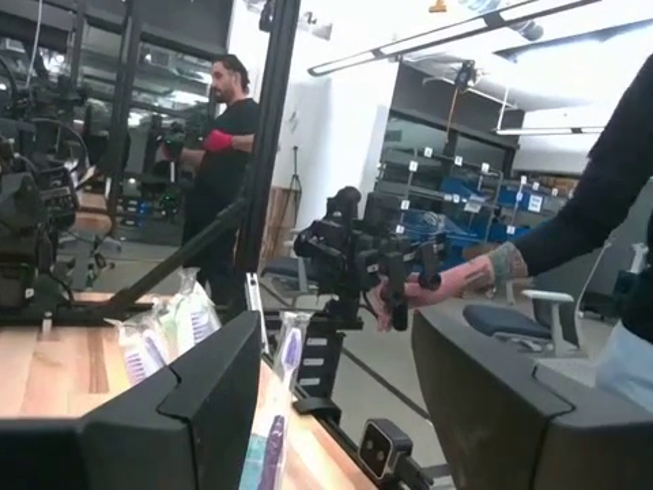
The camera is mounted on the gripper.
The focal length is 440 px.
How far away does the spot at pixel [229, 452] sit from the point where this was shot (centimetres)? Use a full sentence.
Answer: The camera sees the spot at pixel [229, 452] at a depth of 7.4 centimetres.
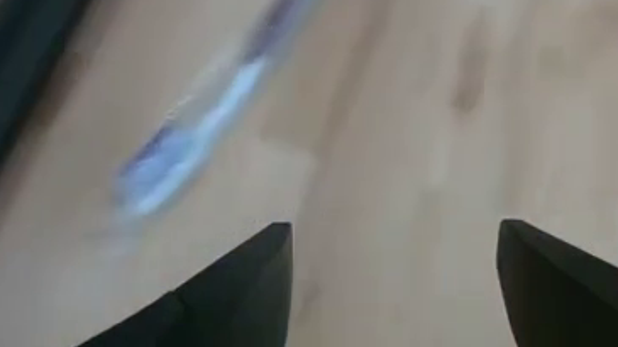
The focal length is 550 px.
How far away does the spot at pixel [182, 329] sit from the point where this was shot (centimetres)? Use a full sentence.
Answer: The camera sees the spot at pixel [182, 329] at a depth of 6.6 centimetres.
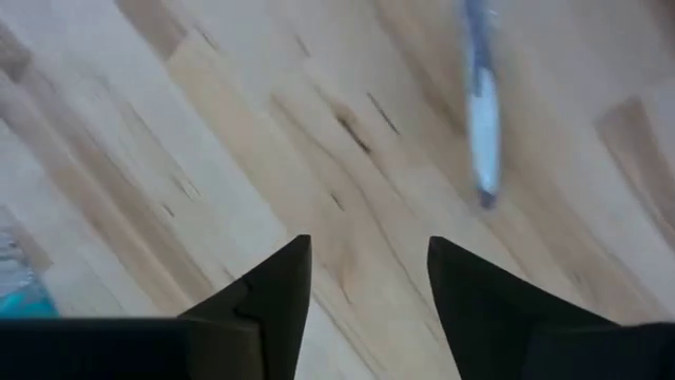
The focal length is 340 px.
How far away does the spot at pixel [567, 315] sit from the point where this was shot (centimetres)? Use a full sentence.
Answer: The camera sees the spot at pixel [567, 315] at a depth of 6.0 centimetres.
